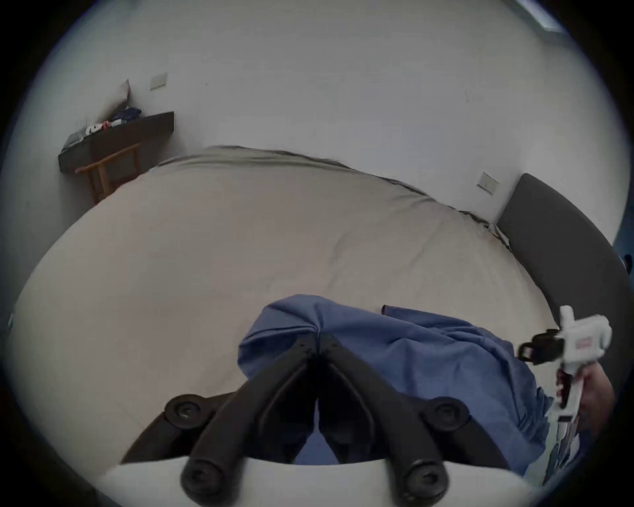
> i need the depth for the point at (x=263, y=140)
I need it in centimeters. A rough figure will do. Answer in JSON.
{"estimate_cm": 86}
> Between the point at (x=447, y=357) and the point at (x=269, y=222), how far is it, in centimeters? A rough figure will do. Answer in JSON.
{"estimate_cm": 42}
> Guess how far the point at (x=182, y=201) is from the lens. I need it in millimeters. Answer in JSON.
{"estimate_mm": 390}
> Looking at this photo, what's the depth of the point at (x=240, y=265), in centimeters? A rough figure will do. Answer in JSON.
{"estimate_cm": 29}
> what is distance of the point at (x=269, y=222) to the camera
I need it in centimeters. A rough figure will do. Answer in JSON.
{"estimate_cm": 39}
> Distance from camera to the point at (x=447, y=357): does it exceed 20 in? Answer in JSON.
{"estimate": false}
